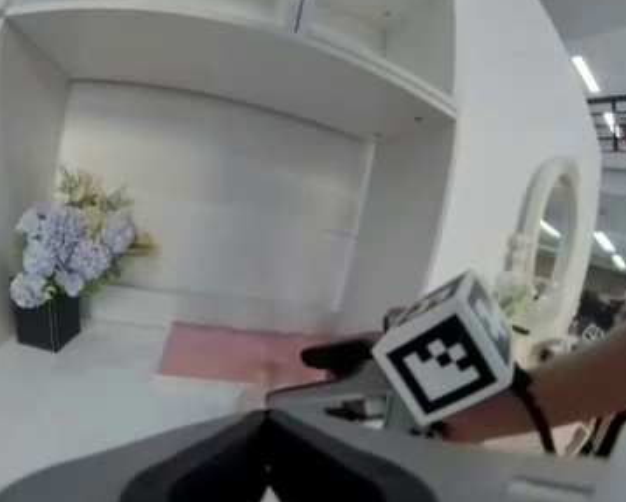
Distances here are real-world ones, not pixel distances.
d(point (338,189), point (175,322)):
52 centimeters.
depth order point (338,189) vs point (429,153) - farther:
Point (338,189).
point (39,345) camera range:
29 centimeters.
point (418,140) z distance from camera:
55 centimeters.
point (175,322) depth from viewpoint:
55 centimeters.
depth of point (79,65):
36 centimeters.
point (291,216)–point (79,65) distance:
59 centimeters.
